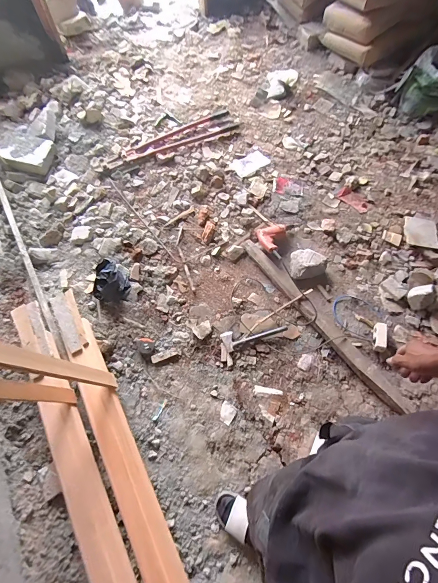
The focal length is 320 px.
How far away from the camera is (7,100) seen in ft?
6.90

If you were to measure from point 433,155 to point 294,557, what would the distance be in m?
2.10

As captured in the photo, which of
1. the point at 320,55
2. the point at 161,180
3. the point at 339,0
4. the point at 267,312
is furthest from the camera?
the point at 320,55

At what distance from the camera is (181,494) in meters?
1.11

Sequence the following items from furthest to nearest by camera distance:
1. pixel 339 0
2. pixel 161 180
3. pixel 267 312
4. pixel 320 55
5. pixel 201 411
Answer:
pixel 320 55, pixel 339 0, pixel 161 180, pixel 267 312, pixel 201 411

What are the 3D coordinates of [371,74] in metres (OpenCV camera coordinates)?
(0.931, -1.326, 1.960)

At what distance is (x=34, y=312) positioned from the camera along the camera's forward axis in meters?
1.32

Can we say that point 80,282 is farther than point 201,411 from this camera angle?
Yes

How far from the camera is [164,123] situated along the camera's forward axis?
1945mm

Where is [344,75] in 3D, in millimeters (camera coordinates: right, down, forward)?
(810, -1390, 2074)

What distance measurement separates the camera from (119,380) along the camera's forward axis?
4.224 feet

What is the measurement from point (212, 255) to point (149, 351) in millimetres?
536

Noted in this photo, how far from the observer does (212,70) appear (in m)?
2.21

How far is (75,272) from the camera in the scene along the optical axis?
1.52 meters

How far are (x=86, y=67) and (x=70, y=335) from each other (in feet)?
6.43

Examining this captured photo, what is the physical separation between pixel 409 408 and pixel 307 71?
6.968 feet

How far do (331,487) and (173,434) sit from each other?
976 mm

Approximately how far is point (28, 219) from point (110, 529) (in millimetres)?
1450

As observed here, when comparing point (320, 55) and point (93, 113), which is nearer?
point (93, 113)

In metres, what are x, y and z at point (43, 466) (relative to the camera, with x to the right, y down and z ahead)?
(-0.617, 0.613, 1.130)

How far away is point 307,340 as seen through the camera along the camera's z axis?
1381 mm

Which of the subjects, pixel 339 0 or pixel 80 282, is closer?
pixel 80 282

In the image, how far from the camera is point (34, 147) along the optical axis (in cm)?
180.4
